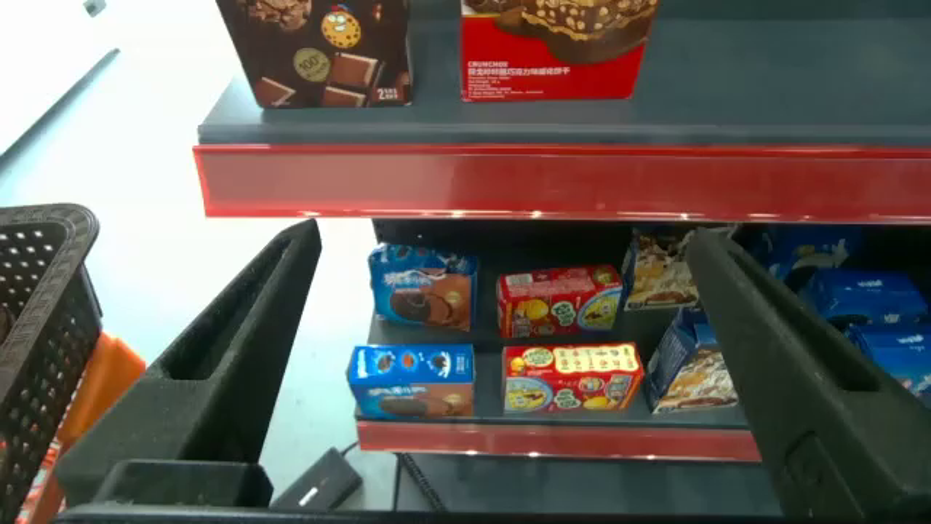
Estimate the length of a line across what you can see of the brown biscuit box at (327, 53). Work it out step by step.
Real span ≈ 8.6 cm
Edge pixels: (237, 53), (406, 53)
Apparent span = 406 − 237 = 169 px
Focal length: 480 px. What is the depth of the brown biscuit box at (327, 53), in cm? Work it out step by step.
Distance = focal length × real span / apparent span = 480 × 8.6 / 169 = 24.4 cm
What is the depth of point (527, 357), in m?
0.499
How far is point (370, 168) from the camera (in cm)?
25.6
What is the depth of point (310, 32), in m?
0.233
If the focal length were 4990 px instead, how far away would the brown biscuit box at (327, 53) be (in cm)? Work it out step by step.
Distance = focal length × real span / apparent span = 4990 × 8.6 / 169 = 253.9 cm
